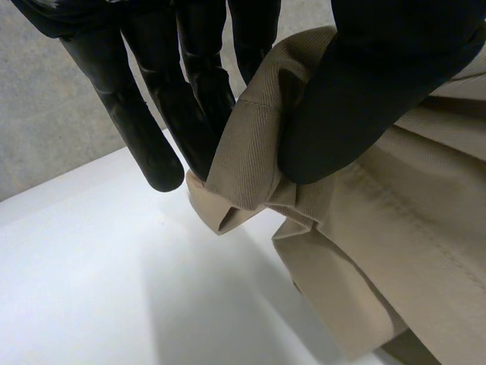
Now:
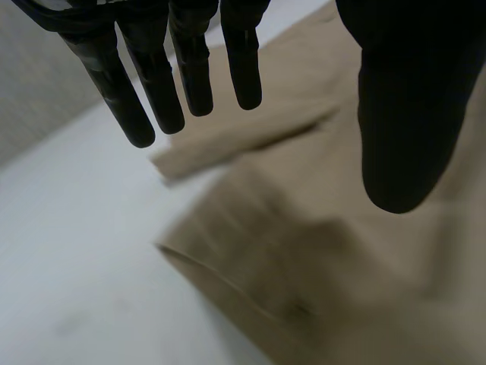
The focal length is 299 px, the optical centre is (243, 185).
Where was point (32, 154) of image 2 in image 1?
[74, 167]
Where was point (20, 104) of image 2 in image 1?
[77, 114]
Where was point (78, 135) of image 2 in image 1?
[128, 156]
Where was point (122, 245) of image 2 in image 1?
[175, 303]
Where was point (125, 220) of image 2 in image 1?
[180, 268]
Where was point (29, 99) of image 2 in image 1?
[87, 111]
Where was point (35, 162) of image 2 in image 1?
[76, 176]
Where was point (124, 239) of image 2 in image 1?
[177, 293]
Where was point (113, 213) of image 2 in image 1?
[165, 255]
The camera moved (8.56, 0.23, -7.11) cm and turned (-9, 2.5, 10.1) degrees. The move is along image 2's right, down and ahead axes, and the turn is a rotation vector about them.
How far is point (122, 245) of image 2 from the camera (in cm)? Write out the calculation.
In image 1: (175, 303)
Lens distortion: small
Without the rotation = (175, 303) rotated by (9, -2.5, -10.1) degrees = (182, 263)
Disparity in x = 182 − 122 = 60 px
Pixels from centre = 182 − 243 = -61 px
Depth = (focal length × move right − pixels from centre × move ahead) / disparity = (299 × 8.56 − (-61) × (-7.11)) / 60 = (2559.44 − 433.71) / 60 = 2125.73 / 60 = 35.4 cm
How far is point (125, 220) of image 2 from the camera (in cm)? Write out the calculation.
In image 1: (180, 268)
Lens distortion: small
Without the rotation = (180, 268) rotated by (9, -2.5, -10.1) degrees = (180, 230)
Disparity in x = 180 − 125 = 55 px
Pixels from centre = 180 − 243 = -63 px
Depth = (focal length × move right − pixels from centre × move ahead) / disparity = (299 × 8.56 − (-63) × (-7.11)) / 55 = (2559.44 − 447.93) / 55 = 2111.51 / 55 = 38.4 cm
